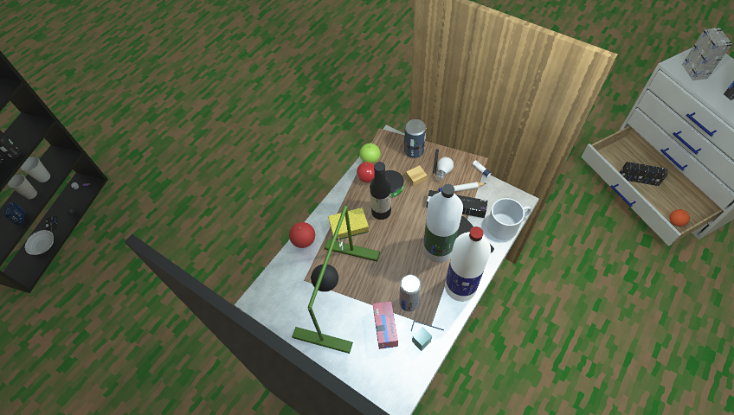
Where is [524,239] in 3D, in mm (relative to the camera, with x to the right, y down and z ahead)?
(647, 130, 2064)

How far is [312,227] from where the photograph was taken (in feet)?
4.757

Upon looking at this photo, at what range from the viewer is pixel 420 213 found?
59.88 inches

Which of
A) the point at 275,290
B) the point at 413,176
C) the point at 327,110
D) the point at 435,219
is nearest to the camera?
the point at 435,219

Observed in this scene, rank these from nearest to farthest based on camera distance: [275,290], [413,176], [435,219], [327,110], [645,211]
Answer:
[435,219] → [275,290] → [413,176] → [645,211] → [327,110]

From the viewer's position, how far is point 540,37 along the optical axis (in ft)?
4.339

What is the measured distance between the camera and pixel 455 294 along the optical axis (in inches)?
52.69

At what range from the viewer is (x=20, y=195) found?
7.451 ft

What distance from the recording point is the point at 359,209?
1496 mm

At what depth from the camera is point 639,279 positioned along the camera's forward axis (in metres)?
2.188

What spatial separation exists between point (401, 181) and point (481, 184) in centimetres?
25.0

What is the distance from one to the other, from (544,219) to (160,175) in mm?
1939

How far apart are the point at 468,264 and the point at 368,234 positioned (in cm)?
39.8

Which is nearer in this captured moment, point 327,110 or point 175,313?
point 175,313

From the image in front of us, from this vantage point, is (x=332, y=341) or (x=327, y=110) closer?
(x=332, y=341)

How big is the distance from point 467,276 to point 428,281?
0.646 feet

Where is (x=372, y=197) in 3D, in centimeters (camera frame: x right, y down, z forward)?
(1.6, -2.8, 142.8)

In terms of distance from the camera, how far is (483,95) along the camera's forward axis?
62.90 inches

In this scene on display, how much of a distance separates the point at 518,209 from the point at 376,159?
1.512 feet

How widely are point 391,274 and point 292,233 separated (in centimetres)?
30.5

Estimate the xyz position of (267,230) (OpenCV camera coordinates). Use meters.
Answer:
(-0.479, 0.110, 2.401)

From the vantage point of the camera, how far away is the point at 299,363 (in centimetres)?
79.8
